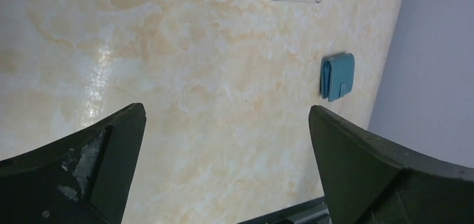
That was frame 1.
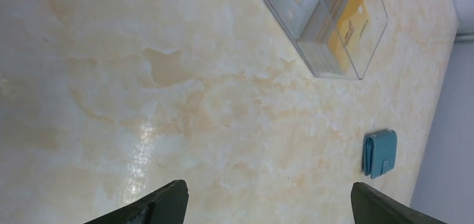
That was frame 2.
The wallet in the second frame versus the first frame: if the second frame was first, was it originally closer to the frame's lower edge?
Yes
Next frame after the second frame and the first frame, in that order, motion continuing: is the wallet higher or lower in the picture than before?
Higher
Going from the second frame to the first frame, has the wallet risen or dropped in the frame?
Risen
